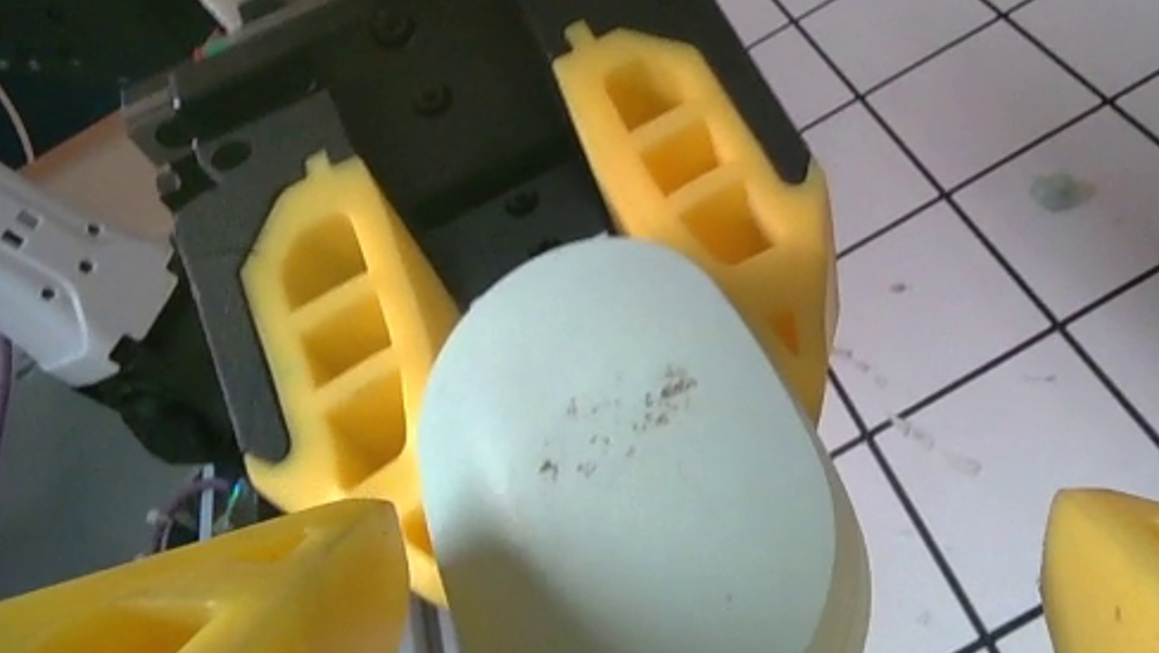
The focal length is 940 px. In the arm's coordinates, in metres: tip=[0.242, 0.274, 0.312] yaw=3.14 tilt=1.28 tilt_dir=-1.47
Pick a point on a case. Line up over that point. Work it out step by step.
Case: pixel (621, 499)
Where the gripper would land: (723, 546)
Error right in the image ≈ -0.007 m
Error up in the image ≈ 0.001 m
Image right, in the arm's axes = (cos(yaw), sin(yaw)) = (cos(3.14), sin(3.14)) = (-1.000, 0.002)
Image up, in the arm's axes = (-sin(yaw), cos(yaw)) = (-0.002, -1.000)
Move = error right × image right + error up × image up = -0.007 × (-1.000, 0.002) + 0.001 × (-0.002, -1.000) = (0.007, -0.001) m
Goal = tip + move = (0.242, 0.274) + (0.007, -0.001) = (0.249, 0.273) m
Length of the move = √(0.007² + (-0.001)²) = 0.007 m
Lined up to begin with (within 0.02 m)? 0.007 < 0.02, so yes
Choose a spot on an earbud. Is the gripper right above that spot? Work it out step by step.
Earbud: pixel (1053, 191)
Where the gripper would land: (723, 546)
Error right in the image ≈ 0.081 m
Error up in the image ≈ 0.297 m
Image right, in the arm's axes = (cos(yaw), sin(yaw)) = (cos(3.14), sin(3.14)) = (-1.000, 0.002)
Image up, in the arm's axes = (-sin(yaw), cos(yaw)) = (-0.002, -1.000)
Move = error right × image right + error up × image up = 0.081 × (-1.000, 0.002) + 0.297 × (-0.002, -1.000) = (-0.082, -0.297) m
Goal = tip + move = (0.242, 0.274) + (-0.082, -0.297) = (0.160, -0.023) m
Length of the move = √((-0.082)² + (-0.297)²) = 0.308 m
Lined up (within 0.02 m)? 0.308 ≥ 0.02, so no
